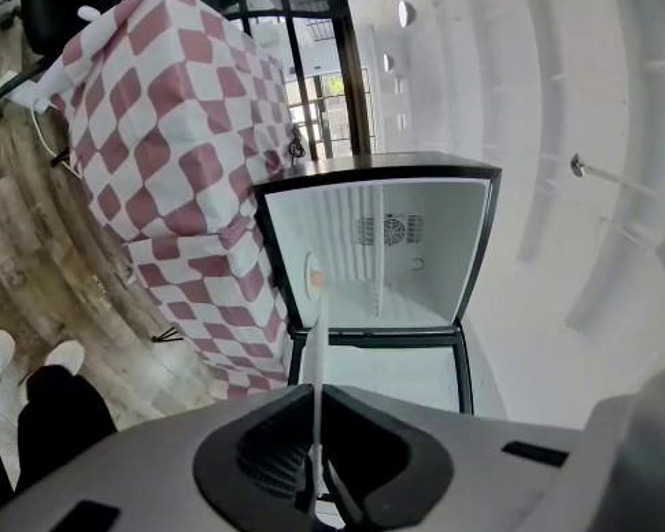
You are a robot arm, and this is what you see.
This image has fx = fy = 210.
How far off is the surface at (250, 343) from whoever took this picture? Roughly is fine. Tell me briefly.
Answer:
Roughly 47 centimeters from the viewpoint.
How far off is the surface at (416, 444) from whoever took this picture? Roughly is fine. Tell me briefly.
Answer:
Roughly 5 centimeters from the viewpoint.
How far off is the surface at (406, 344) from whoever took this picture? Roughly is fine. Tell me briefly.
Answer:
Roughly 49 centimeters from the viewpoint.
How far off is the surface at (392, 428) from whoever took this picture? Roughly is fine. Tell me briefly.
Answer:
Roughly 6 centimeters from the viewpoint.
